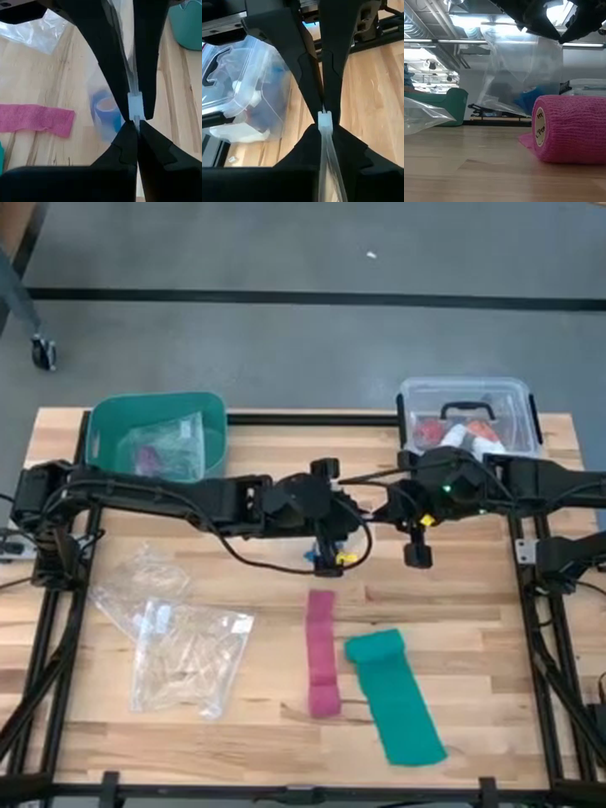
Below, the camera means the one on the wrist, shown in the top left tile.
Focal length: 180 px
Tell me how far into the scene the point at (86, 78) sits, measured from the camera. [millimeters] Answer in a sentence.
By my estimate, the point at (86, 78) is 374mm from the camera.
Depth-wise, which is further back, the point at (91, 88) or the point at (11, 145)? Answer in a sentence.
Of the two, the point at (91, 88) and the point at (11, 145), the farther is the point at (91, 88).
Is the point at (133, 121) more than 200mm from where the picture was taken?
nope
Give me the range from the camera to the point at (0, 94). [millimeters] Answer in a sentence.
From the viewpoint of this photo, the point at (0, 94) is 344mm away.
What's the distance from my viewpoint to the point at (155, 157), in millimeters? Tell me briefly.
The camera is separated from the point at (155, 157) by 64mm.
